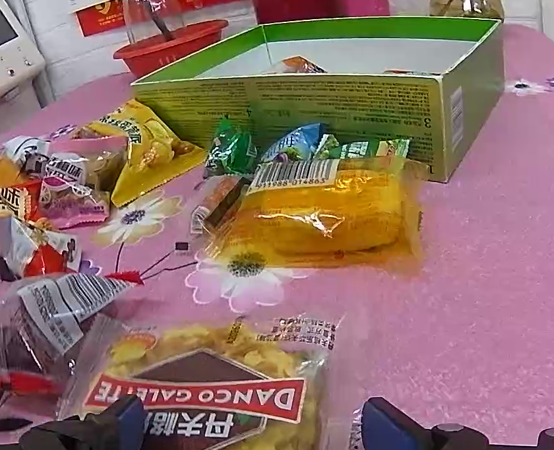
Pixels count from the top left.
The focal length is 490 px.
**Question:** Is the surface at (262,15) or is the surface at (446,113) the farther one from the camera? Use a full sentence.
**Answer:** Of the pair the surface at (262,15) and the surface at (446,113), the one farther out is the surface at (262,15).

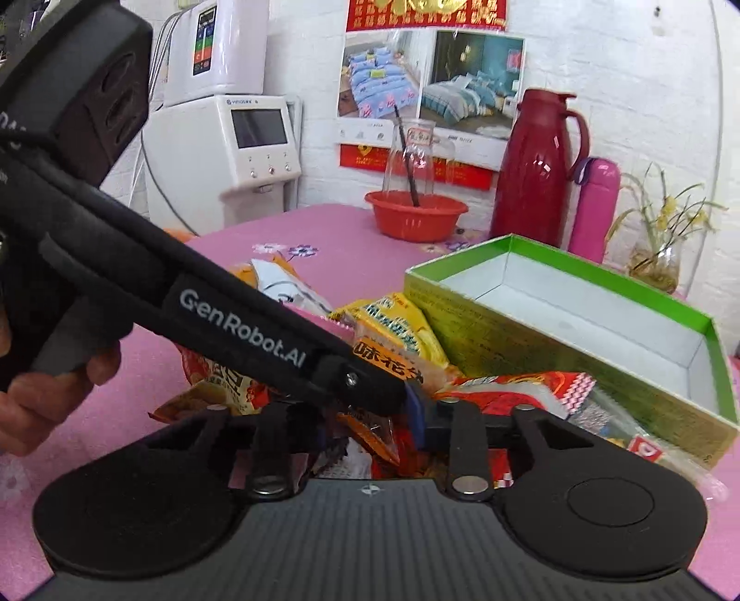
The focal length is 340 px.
**Question:** Is the surface at (478,165) or is the surface at (560,285) the farther one from the camera? Use a full sentence.
**Answer:** Of the pair the surface at (478,165) and the surface at (560,285), the one farther out is the surface at (478,165).

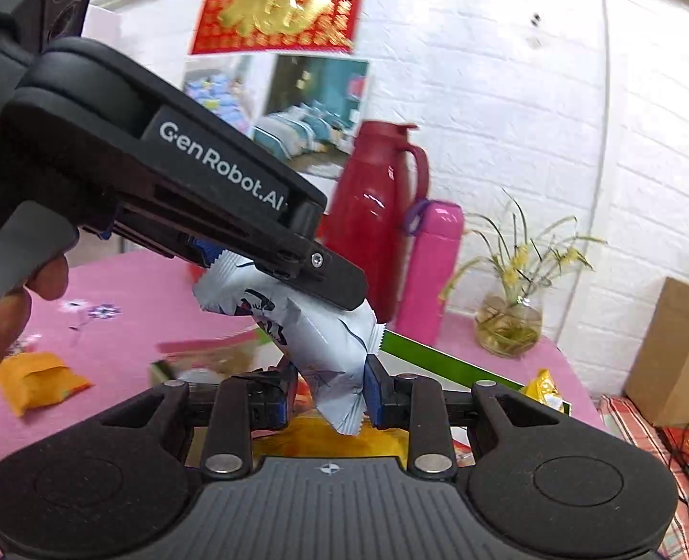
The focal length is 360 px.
**Question:** Is the surface at (538,367) or is the surface at (582,347) the farther one from the camera? Use a full sentence.
**Answer:** Of the pair the surface at (538,367) and the surface at (582,347), the one farther out is the surface at (582,347).

